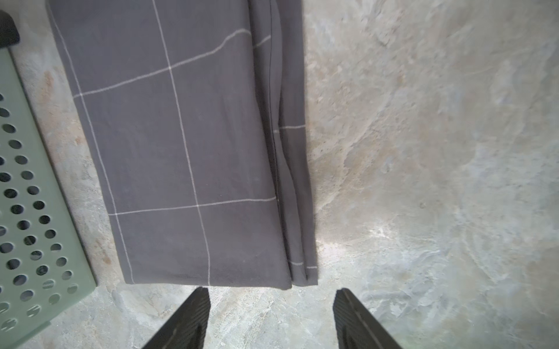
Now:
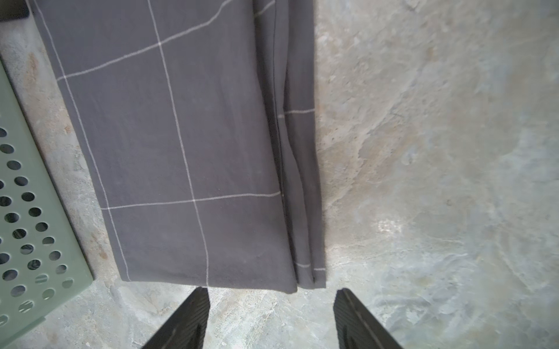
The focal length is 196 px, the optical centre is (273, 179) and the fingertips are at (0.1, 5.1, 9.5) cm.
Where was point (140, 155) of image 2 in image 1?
[148, 164]
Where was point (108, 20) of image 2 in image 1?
[123, 47]
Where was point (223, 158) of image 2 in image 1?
[224, 167]
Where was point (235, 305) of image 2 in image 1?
[234, 305]
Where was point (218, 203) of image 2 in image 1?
[220, 208]
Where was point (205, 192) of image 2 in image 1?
[207, 198]
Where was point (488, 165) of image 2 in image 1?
[451, 173]
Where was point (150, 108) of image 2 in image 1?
[159, 123]
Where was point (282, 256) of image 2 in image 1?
[278, 255]
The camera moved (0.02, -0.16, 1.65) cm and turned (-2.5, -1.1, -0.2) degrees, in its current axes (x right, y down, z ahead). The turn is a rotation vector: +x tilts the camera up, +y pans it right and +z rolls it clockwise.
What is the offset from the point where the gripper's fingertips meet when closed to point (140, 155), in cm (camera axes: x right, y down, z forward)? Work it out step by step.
Same point in image 1: (148, 164)
Lens distortion: small
Corrected for the turn = (148, 164) rotated by (2.5, 1.1, 0.2) degrees = (153, 155)
Parallax in x = 153 - 140 = 13 px
Pixels from centre = 153 - 273 = -120 px
Depth = (focal length * move right - pixels from centre * move ahead) / parallax = (196 * 0.02 - (-120) * 1.65) / 13 = (3.92 - (-198)) / 13 = 201.92 / 13 = 15.5 cm
Right of the camera = (x - centre x) * depth / focal length = (140 - 273) * 15.5 / 196 = -10.5 cm
Down from the camera = (y - centre y) * depth / focal length = (155 - 179) * 15.5 / 196 = -1.9 cm
Offset = (right, down, depth) - fingertips = (-10.5, -1.9, 15.5) - (0.1, 5.1, 9.5) = (-10.6, -7.0, 6.0) cm
Between the fingers? no
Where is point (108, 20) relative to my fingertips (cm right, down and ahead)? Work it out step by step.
Same point in image 1: (123, 47)
Lens distortion: small
Corrected for the turn = (123, 47) rotated by (2.5, 1.1, 0.2) degrees = (125, 36)
Parallax in x = 125 - 108 = 17 px
Pixels from centre = 125 - 273 = -148 px
Depth = (focal length * move right - pixels from centre * move ahead) / parallax = (196 * 0.02 - (-148) * 1.65) / 17 = (3.92 - (-244.2)) / 17 = 248.12 / 17 = 14.6 cm
Right of the camera: about -12.3 cm
Down from the camera: about -11.1 cm
Offset = (right, down, depth) - fingertips = (-12.3, -11.1, 14.6) - (0.1, 5.1, 9.5) = (-12.4, -16.2, 5.1) cm
Between the fingers? no
